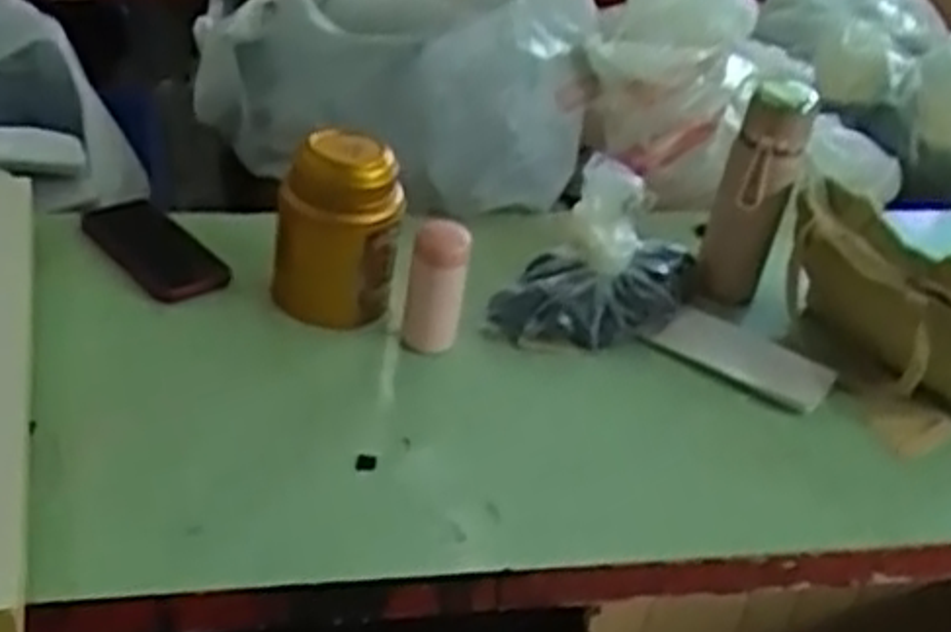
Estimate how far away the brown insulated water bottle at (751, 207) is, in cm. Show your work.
Opposite edges: (793, 81), (719, 305)
Physical size ≈ 22.9 cm
Size in the image = sqrt((793 - 719)^2 + (305 - 81)^2) = 236 px
Focal length ≈ 1210 px
Distance from the camera = focal length * physical size / size in the image = 1210 * 22.9 / 236 = 117.4 cm
